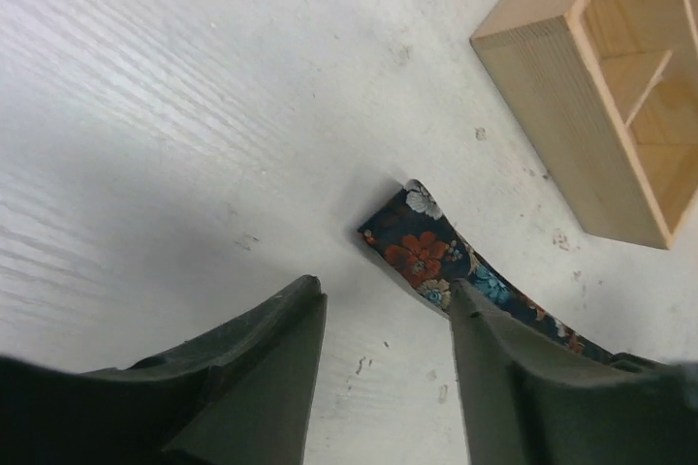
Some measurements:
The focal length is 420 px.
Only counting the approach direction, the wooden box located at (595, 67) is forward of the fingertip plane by 8 cm.
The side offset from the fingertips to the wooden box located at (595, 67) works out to 9 cm to the right.
